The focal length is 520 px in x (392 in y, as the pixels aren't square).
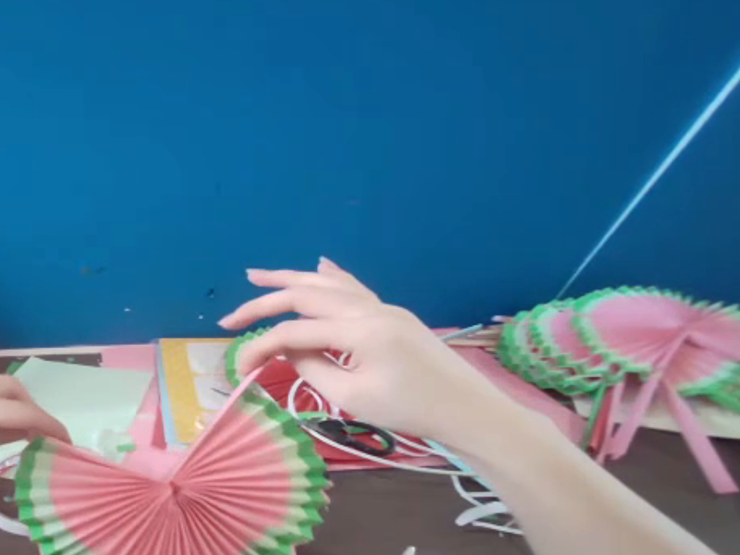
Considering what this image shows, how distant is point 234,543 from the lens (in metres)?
0.216

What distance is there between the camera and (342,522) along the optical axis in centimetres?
31.7

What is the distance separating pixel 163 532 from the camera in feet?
0.653

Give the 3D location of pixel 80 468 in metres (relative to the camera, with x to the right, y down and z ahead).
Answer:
(-0.120, 0.111, 0.199)

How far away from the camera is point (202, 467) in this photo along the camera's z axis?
22.1cm

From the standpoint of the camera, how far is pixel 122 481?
204 millimetres

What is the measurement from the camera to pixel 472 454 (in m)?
0.247

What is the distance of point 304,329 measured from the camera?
0.831ft

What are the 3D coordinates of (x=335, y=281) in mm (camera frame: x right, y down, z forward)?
(-15, 2, 283)

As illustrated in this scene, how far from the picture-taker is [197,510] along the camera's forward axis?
0.693ft

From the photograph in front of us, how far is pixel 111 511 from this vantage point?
193mm

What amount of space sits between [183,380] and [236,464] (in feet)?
0.660

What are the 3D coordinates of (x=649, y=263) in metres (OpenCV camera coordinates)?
(0.217, -0.002, 0.616)
